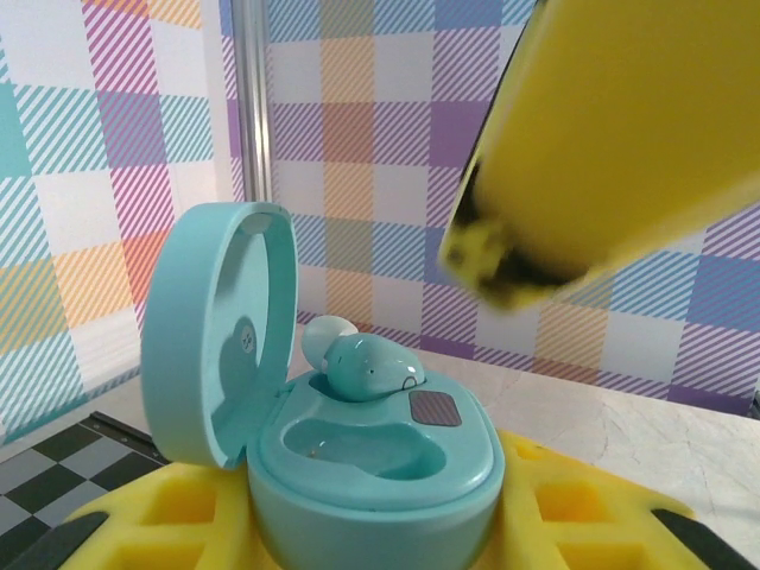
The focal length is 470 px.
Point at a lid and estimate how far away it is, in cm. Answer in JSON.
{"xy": [194, 355], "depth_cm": 6.2}
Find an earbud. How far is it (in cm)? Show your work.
Location: (365, 365)
Opposite edges: (344, 398), (373, 335)
Span in the image = sqrt((373 - 344)^2 + (398 - 335)^2) = 69 px
True span: about 1.4 cm
Distance from the camera = focal length * true span / span in the image = 470 * 1.4 / 69 = 9.5 cm
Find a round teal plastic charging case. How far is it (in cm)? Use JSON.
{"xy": [386, 481], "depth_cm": 6.5}
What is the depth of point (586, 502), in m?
0.072
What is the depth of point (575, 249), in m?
0.047
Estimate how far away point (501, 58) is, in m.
0.589
